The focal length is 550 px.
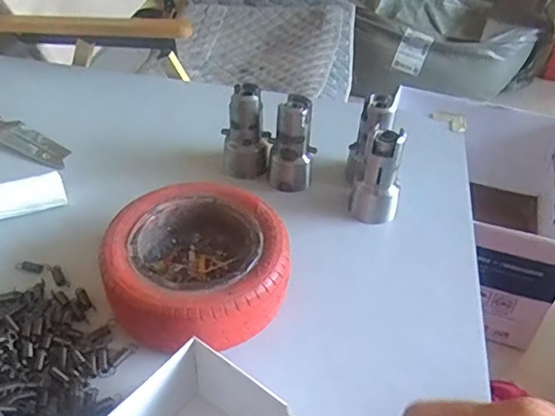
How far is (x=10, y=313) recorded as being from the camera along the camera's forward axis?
43.8 cm

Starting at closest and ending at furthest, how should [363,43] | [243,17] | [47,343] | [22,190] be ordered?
[47,343], [22,190], [243,17], [363,43]

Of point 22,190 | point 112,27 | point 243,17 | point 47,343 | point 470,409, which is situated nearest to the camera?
point 470,409

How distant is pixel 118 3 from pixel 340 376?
0.841m

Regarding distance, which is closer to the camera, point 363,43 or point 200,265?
point 200,265

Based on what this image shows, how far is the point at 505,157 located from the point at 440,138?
49.4 centimetres

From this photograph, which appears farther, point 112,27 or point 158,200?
point 112,27

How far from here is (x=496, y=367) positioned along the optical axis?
940 mm

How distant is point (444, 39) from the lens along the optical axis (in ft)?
4.678

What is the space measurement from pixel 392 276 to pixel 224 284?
0.175m

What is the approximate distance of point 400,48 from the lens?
55.67 inches

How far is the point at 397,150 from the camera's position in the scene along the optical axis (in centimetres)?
50.2

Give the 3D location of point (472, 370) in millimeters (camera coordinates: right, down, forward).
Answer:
(155, 129, 439)

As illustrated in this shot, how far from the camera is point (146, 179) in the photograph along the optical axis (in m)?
0.585

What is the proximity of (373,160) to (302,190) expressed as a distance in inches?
4.18

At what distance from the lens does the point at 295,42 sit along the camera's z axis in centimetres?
103.1

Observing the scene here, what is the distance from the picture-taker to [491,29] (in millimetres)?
1362

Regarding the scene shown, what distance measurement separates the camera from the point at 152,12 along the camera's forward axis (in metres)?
1.100

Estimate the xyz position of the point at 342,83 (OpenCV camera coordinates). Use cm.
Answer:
(11.5, -21.8, 97.0)

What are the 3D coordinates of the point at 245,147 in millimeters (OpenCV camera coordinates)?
(-33, -62, 572)

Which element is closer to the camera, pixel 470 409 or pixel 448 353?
pixel 470 409

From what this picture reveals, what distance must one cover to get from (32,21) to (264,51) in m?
0.431

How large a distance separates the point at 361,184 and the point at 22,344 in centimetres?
32.4
